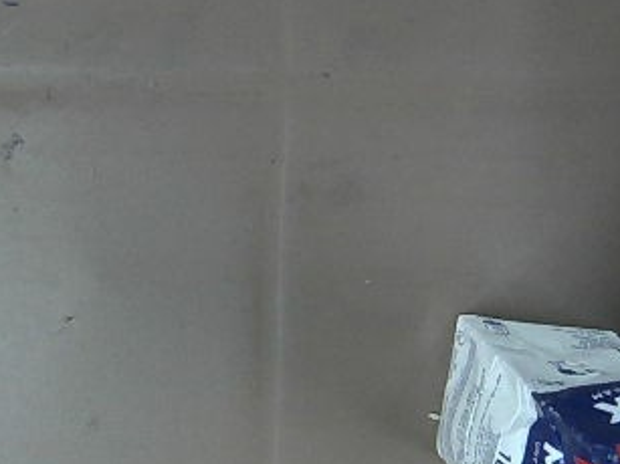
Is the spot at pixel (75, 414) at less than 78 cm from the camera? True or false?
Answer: True
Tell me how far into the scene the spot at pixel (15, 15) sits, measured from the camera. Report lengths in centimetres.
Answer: 40.1 cm
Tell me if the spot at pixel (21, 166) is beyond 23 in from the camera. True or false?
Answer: False
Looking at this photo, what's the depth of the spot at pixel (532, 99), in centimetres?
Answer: 42.9 cm
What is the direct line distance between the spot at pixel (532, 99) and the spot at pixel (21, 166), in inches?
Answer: 9.1 in
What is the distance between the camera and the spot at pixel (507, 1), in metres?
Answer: 0.422 m
